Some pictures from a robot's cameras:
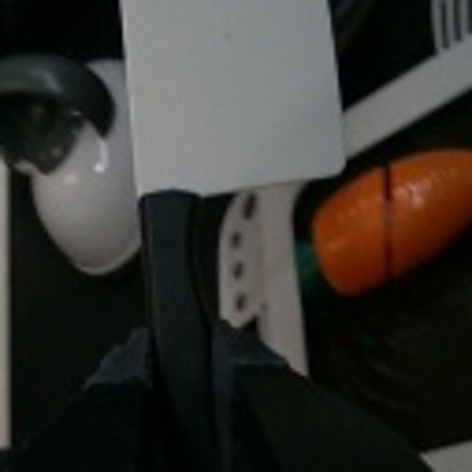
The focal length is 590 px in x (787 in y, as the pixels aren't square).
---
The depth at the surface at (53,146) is 32.7 cm.
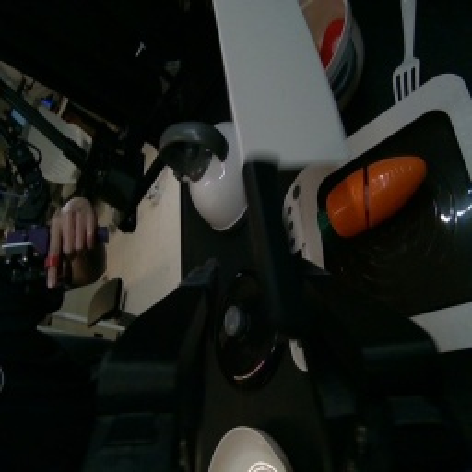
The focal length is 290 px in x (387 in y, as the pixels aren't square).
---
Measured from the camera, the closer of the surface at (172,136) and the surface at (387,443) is the surface at (387,443).
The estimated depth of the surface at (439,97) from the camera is 20.9 cm.
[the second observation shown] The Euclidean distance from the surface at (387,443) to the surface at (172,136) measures 29.0 cm.
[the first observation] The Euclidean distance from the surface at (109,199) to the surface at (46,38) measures 22.8 cm.
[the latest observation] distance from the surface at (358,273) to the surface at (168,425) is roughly 19.7 cm
